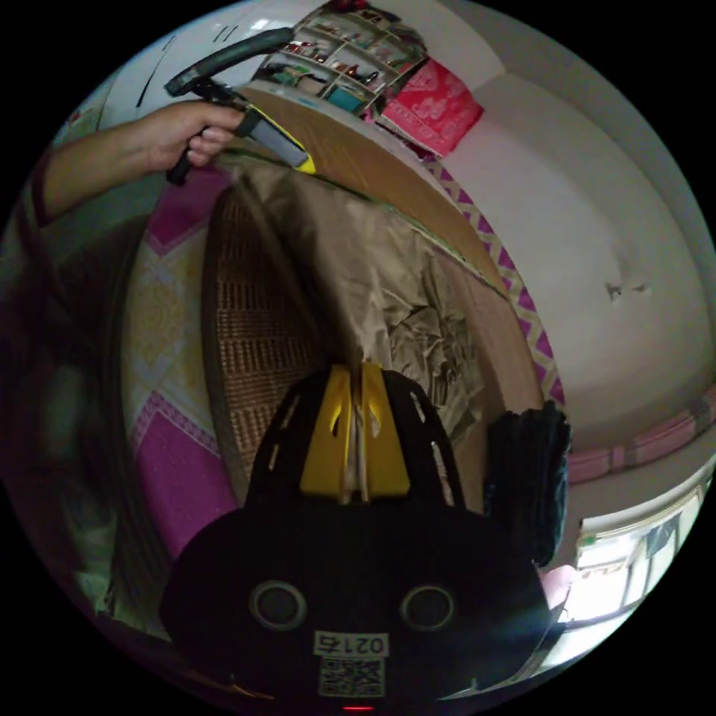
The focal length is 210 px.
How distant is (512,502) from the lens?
1.114ft

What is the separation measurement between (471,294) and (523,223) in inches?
60.81

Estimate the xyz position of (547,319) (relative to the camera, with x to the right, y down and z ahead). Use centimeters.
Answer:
(145.3, -34.6, 125.0)

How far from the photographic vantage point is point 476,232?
151.4cm

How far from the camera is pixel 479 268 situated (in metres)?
0.849

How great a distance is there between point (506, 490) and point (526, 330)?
1.520 meters

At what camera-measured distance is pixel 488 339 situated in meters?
0.562

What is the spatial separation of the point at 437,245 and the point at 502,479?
24.65 inches

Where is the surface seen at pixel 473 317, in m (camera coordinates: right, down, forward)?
(0.307, -0.126, 0.519)

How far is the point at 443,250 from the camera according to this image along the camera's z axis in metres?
0.545

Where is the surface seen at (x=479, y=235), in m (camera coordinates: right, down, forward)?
(1.057, -1.140, 1.500)

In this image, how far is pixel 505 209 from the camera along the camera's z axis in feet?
4.230

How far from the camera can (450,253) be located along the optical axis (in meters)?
0.588

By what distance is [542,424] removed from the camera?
37.1 cm

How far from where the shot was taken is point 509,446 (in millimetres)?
396
